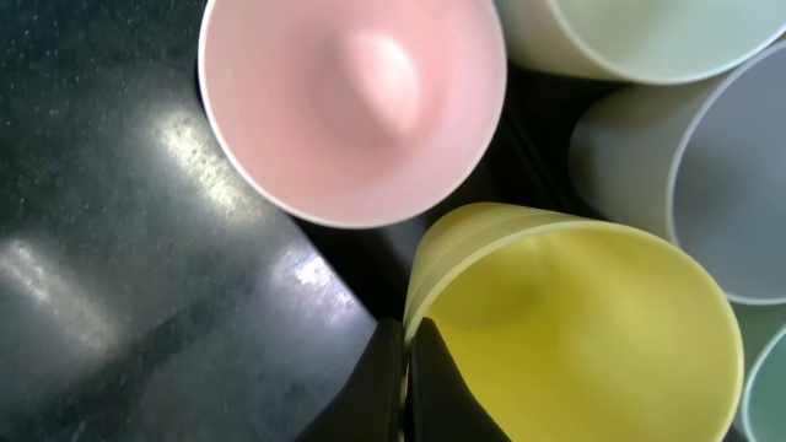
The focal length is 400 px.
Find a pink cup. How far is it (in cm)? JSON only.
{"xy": [353, 85], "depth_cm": 17.3}
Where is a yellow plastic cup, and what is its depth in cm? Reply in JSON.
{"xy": [582, 314], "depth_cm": 14.5}
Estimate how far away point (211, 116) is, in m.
0.10
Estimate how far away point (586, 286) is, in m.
0.15
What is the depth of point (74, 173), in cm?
18.5
